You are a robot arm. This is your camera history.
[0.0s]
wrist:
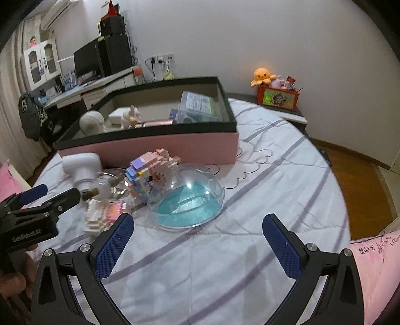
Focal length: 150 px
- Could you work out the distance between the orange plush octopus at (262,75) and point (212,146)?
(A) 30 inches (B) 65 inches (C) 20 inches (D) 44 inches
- (D) 44 inches
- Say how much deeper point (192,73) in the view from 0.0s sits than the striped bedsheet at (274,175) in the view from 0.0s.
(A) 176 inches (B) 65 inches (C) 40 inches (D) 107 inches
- (C) 40 inches
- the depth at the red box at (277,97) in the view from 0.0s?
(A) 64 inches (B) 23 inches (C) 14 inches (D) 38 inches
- (D) 38 inches
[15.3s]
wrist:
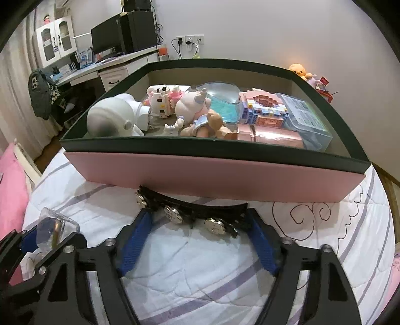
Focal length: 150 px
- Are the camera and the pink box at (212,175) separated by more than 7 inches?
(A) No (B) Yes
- (A) No
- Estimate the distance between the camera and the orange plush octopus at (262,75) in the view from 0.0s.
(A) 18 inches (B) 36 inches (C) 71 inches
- (B) 36 inches
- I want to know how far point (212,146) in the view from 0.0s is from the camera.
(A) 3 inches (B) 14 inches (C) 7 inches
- (C) 7 inches
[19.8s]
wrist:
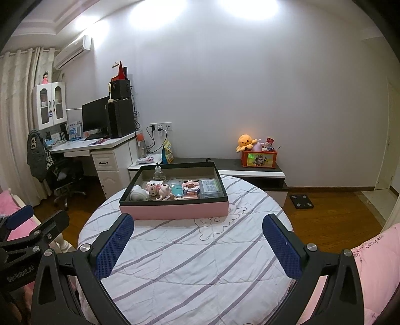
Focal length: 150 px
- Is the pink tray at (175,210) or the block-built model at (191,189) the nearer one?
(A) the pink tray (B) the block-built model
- (A) the pink tray
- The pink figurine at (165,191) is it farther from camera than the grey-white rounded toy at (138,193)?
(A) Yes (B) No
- (A) Yes
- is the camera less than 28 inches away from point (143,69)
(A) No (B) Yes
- (A) No
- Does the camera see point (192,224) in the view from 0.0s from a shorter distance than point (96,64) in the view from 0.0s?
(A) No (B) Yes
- (B) Yes
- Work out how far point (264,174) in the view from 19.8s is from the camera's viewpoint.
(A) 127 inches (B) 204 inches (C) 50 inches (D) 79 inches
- (C) 50 inches
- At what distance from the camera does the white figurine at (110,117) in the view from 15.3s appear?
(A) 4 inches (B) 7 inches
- (A) 4 inches
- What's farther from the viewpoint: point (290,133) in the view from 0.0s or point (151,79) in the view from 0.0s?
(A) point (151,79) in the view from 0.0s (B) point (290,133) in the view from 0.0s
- (A) point (151,79) in the view from 0.0s
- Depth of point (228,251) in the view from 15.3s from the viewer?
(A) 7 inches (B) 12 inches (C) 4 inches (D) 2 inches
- (C) 4 inches
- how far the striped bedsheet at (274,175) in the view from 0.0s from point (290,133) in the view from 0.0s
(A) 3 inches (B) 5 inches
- (B) 5 inches
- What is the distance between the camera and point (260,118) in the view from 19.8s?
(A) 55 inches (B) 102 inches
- (A) 55 inches
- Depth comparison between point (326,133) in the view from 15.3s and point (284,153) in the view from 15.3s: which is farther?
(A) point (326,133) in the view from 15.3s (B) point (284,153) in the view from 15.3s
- (A) point (326,133) in the view from 15.3s
